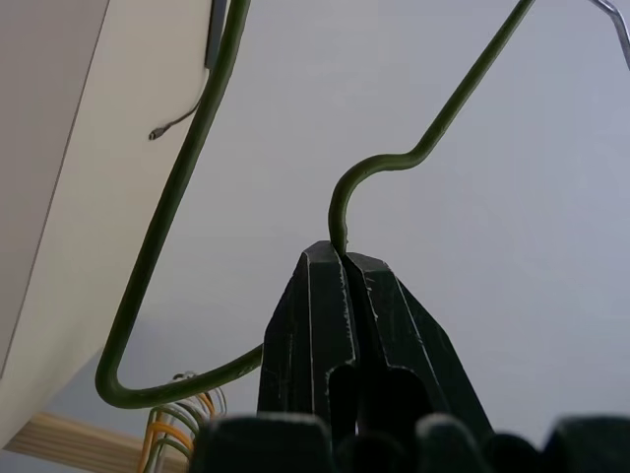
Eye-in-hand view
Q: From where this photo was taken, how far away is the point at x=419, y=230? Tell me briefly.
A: Looks like 0.676 m.
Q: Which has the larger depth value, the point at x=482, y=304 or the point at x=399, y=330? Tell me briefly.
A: The point at x=482, y=304 is further away.
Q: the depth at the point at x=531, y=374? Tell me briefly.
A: About 0.748 m.
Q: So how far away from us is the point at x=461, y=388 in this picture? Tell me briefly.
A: Depth: 0.060 m.
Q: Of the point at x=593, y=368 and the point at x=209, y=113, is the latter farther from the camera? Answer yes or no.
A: No.
